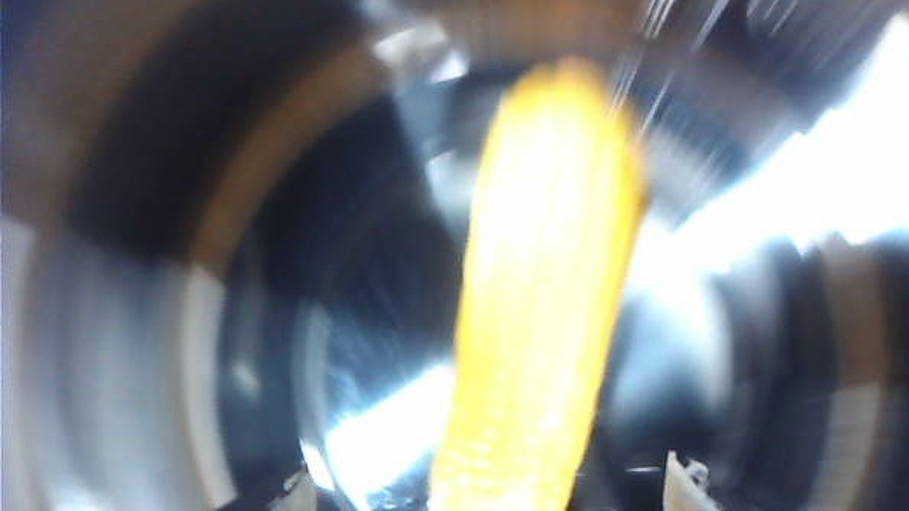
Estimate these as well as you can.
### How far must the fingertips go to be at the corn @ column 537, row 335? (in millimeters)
Measured at the fingertips, my distance to the corn @ column 537, row 335 is 42 millimeters.

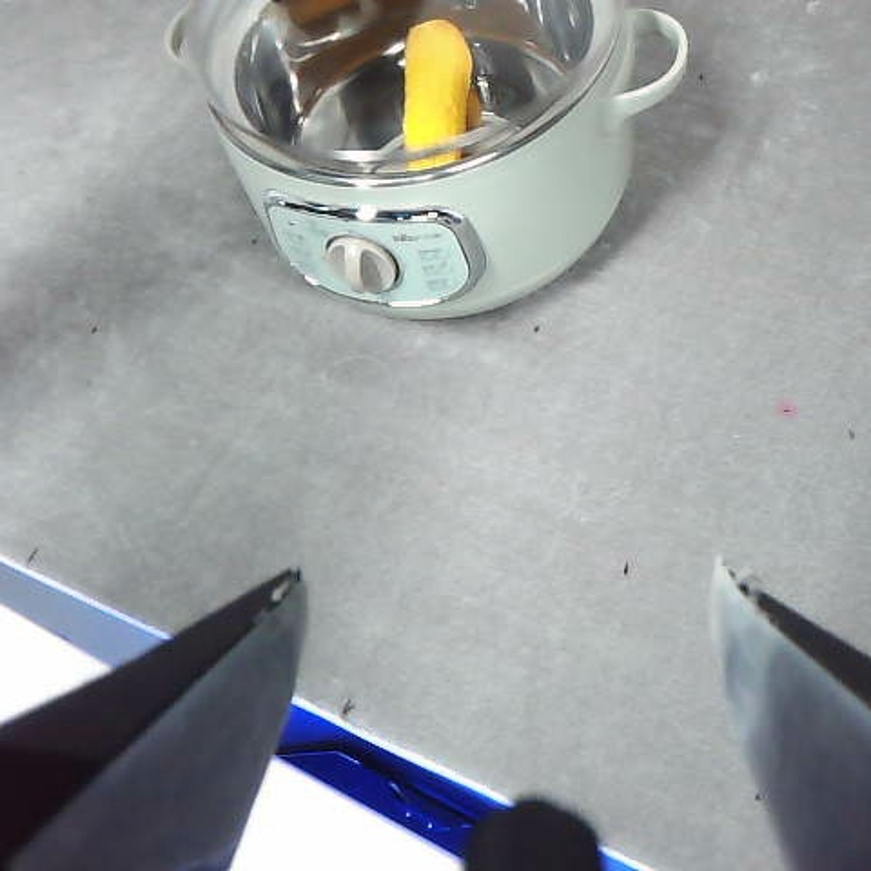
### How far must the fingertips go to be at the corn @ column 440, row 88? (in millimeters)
Measured at the fingertips, my distance to the corn @ column 440, row 88 is 435 millimeters.

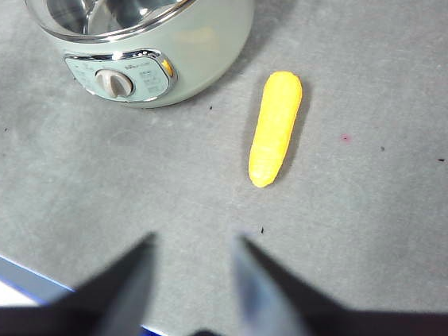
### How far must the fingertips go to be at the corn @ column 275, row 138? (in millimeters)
Measured at the fingertips, my distance to the corn @ column 275, row 138 is 255 millimeters.

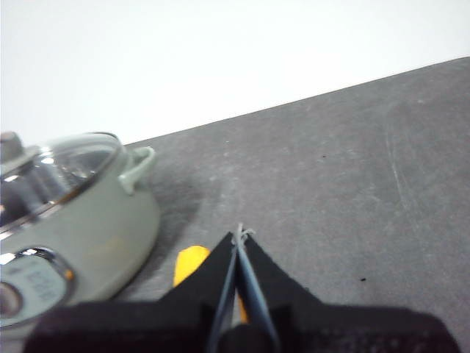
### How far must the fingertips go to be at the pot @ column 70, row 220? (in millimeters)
Measured at the fingertips, my distance to the pot @ column 70, row 220 is 245 millimeters.

